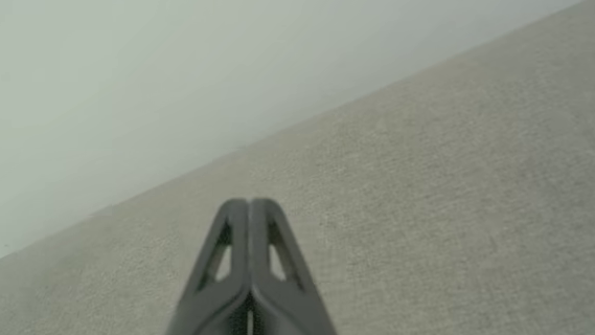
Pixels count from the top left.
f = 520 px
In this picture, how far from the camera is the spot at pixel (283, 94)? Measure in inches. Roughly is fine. Roughly 27 inches.
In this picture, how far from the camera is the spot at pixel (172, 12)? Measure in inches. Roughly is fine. Roughly 24 inches.
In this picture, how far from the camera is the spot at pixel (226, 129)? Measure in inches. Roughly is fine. Roughly 28 inches.
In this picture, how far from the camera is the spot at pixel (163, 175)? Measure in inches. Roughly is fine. Roughly 30 inches.
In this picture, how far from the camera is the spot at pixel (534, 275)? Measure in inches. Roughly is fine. Roughly 10 inches.
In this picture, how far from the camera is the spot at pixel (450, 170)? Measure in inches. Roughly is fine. Roughly 13 inches.
